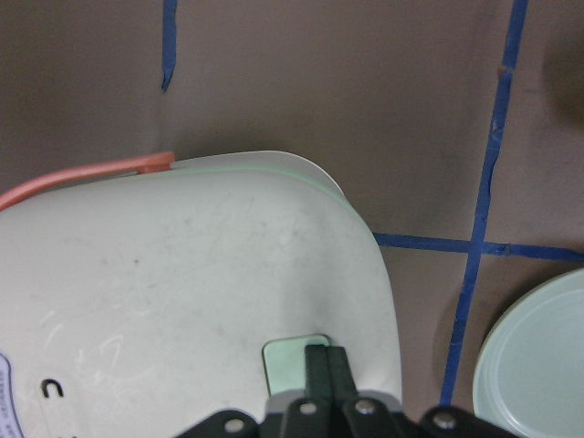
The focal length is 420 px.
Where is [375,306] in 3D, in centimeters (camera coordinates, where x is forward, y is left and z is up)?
(15.4, -2.9, -3.3)

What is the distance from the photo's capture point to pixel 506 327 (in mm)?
326

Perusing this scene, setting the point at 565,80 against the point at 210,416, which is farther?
the point at 565,80

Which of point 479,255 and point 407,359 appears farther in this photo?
point 407,359

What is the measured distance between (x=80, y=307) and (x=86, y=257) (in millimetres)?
18

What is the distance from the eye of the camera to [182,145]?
318 millimetres

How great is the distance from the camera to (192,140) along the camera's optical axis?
0.317 meters

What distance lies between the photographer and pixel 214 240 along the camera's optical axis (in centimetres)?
14.5

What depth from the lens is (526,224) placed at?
12.73 inches

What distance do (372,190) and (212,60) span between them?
0.151 metres

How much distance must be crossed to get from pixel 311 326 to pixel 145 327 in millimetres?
59

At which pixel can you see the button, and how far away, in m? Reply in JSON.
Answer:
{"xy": [286, 364], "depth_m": 0.152}

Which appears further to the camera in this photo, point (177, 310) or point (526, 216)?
point (526, 216)

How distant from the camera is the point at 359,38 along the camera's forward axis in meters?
0.296

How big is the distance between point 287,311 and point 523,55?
0.864 ft

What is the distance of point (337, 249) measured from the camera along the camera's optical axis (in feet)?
0.488

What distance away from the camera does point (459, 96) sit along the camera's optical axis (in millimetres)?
303

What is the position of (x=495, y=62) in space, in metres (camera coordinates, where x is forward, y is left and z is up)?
(0.297, -0.139, 0.109)
